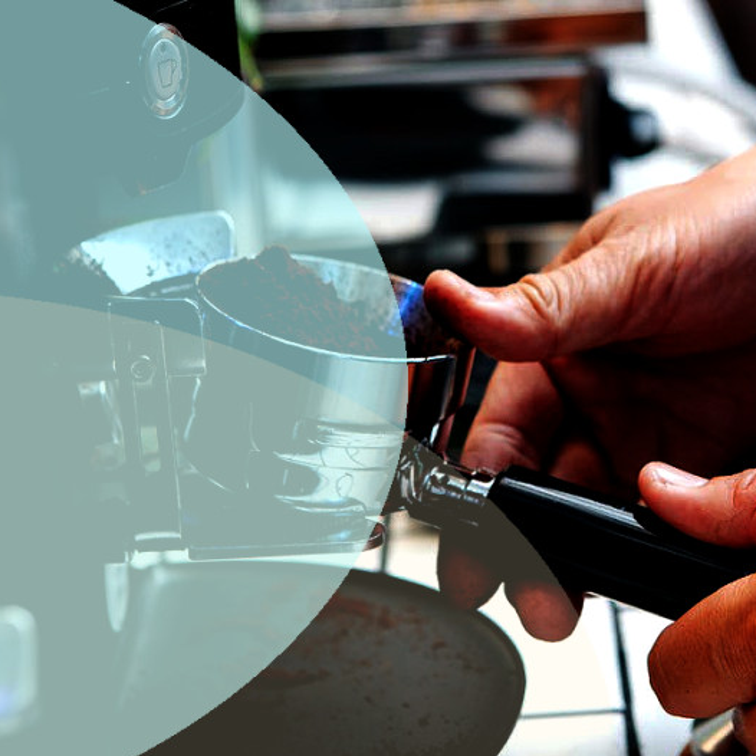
Going straight from the round metal cap at column 164, row 71 to the black portafilter handle at column 601, row 536 covers 19 cm.
The camera is separated from the round metal cap at column 164, row 71 by 50 cm.
